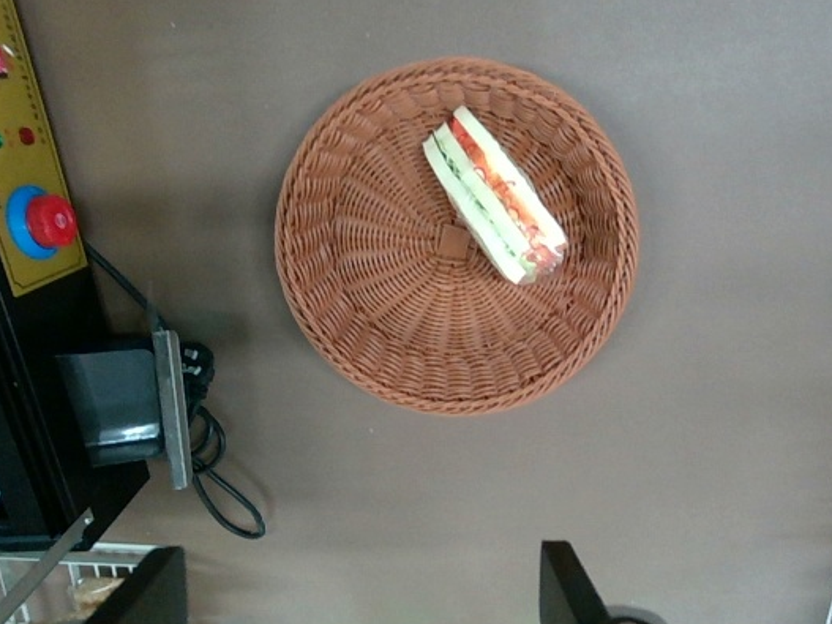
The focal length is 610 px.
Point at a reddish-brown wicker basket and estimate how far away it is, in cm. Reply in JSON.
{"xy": [382, 280], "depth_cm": 55.2}
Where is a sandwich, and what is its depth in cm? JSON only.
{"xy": [494, 195], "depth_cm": 44.5}
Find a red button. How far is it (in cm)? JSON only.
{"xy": [38, 220], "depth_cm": 47.8}
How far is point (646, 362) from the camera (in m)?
0.59
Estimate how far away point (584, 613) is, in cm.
11.5
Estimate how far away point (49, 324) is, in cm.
50.5
